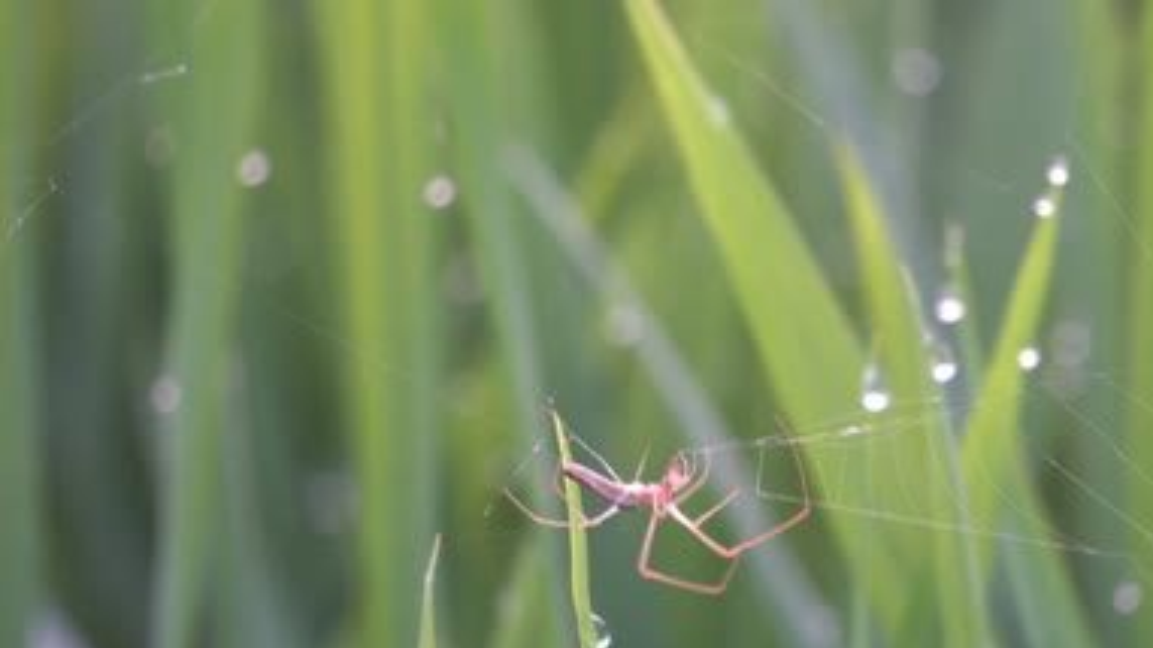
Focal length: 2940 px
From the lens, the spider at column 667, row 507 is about 10.0 in away.
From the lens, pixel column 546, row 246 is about 13.3 in away.
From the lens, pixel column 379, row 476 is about 11.7 in away.
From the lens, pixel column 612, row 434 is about 13.3 in away.
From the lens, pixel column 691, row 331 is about 13.5 in away.
